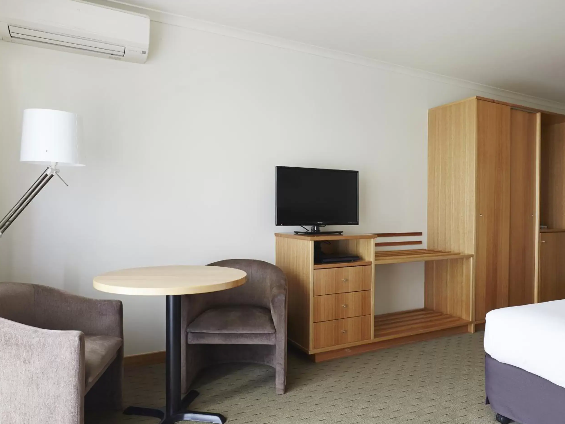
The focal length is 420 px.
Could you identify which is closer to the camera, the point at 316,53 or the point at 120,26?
the point at 120,26

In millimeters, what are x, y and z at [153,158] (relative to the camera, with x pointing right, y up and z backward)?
(-970, 398, -3168)

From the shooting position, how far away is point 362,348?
3.43m

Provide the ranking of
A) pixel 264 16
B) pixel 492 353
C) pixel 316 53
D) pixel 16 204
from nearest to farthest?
pixel 492 353 < pixel 16 204 < pixel 264 16 < pixel 316 53

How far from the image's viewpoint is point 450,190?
421 centimetres

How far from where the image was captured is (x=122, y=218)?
10.1ft

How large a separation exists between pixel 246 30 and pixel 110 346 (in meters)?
2.61

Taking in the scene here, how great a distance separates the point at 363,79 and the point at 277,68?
3.09ft

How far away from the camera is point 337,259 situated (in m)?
3.25

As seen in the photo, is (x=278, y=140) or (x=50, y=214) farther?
(x=278, y=140)

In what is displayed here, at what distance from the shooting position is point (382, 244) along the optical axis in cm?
419

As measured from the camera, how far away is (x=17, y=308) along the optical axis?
7.01 ft

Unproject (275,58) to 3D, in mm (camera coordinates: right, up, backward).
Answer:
(-57, 1327, -3650)

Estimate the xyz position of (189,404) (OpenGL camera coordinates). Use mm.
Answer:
(-553, -1139, -2478)

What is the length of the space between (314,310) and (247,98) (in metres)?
1.81

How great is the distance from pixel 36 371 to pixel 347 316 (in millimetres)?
2201

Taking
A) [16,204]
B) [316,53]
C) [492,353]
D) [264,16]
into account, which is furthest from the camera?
[316,53]

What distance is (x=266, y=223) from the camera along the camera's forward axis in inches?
141

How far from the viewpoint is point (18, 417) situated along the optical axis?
1658 mm

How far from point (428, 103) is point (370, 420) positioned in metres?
3.35

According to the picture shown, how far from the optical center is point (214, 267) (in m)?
2.73

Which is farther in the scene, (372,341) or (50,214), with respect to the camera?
(372,341)

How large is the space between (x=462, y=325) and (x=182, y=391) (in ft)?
8.73
